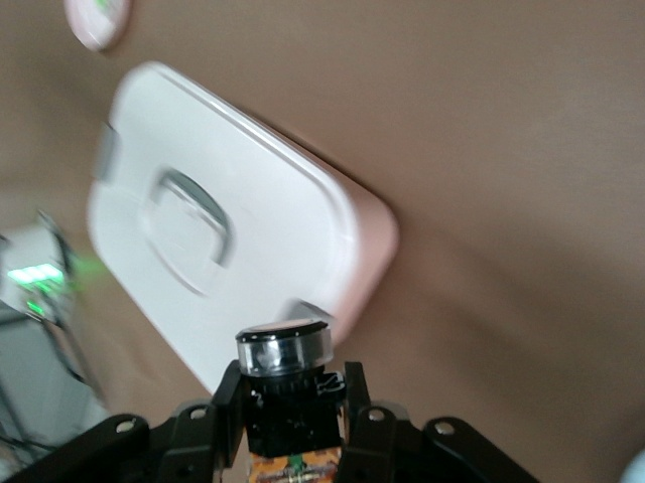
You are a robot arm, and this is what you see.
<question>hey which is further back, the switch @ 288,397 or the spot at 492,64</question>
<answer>the spot at 492,64</answer>
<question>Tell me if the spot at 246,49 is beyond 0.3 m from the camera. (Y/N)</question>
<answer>Y</answer>
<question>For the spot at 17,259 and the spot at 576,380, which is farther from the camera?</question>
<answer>the spot at 17,259</answer>
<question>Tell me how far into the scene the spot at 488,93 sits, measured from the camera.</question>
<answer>0.353 m</answer>
